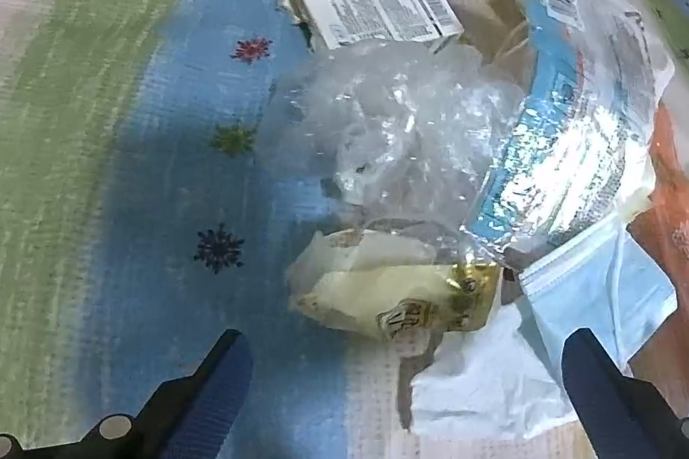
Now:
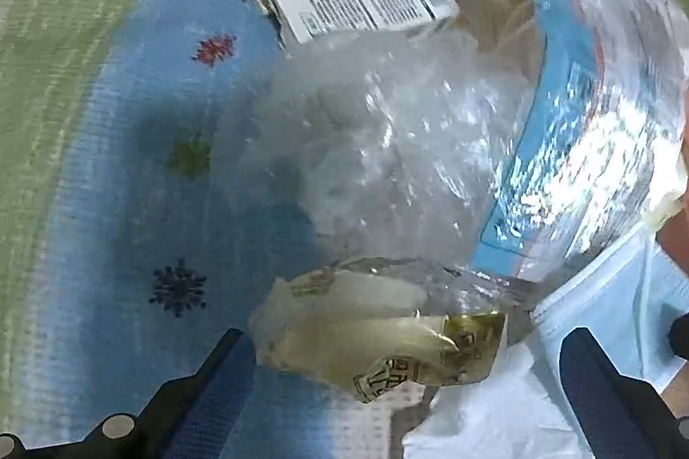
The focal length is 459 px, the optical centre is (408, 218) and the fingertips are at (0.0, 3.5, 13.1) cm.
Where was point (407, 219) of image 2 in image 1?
[423, 191]
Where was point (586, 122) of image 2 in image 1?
[567, 122]
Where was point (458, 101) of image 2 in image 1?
[468, 98]
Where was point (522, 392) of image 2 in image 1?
[513, 346]
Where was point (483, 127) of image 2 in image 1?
[486, 119]
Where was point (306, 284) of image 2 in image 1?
[340, 238]
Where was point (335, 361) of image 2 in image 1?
[363, 301]
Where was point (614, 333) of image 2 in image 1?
[590, 300]
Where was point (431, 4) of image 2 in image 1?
[439, 24]
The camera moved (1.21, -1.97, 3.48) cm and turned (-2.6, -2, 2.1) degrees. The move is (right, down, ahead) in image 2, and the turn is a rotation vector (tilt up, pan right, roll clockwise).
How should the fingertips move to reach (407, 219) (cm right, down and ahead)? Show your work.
Match in image 1: (423, 191)
Lens distortion: small
With the camera's turn undone = (423, 191) rotated by (2.6, 2, -2.1) degrees = (438, 169)
Disparity in y = 169 - 219 = -50 px
Pixels from centre = 169 - 218 = -49 px
Depth = (focal length · move down - pixels from centre · move ahead) / disparity = (459 · (-1.97) - (-49) · 3.48) / (-50) = (-904.23 - (-170.52)) / (-50) = -733.71 / (-50) = 14.7 cm
Right of the camera = (x - centre x) · depth / focal length = (407 - 408) · 14.7 / 459 = 0.0 cm
Down from the camera = (y - centre y) · depth / focal length = (219 - 218) · 14.7 / 459 = 0.0 cm
From the fingertips = (right, down, depth) - fingertips = (0.0, 0.0, 14.7) - (0.0, 3.5, 13.1) = (0.0, -3.5, 1.6) cm
Is that point where the fingertips would close? no
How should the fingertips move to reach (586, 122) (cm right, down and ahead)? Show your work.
Match in image 1: (567, 122)
Lens distortion: large, but it has little effect on this depth
With the camera's turn undone = (567, 122) rotated by (2.6, 2, -2.1) degrees = (583, 92)
Disparity in y = 92 - 122 = -30 px
Pixels from centre = 92 - 218 = -126 px
Depth = (focal length · move down - pixels from centre · move ahead) / disparity = (459 · (-1.97) - (-126) · 3.48) / (-30) = (-904.23 - (-438.48)) / (-30) = -465.75 / (-30) = 15.5 cm
Right of the camera ≈ 6.5 cm
Down from the camera ≈ -3.5 cm
From the fingertips = (right, down, depth) - fingertips = (6.5, -3.5, 15.5) - (0.0, 3.5, 13.1) = (6.5, -7.0, 2.4) cm
Is that point where the fingertips would close? no
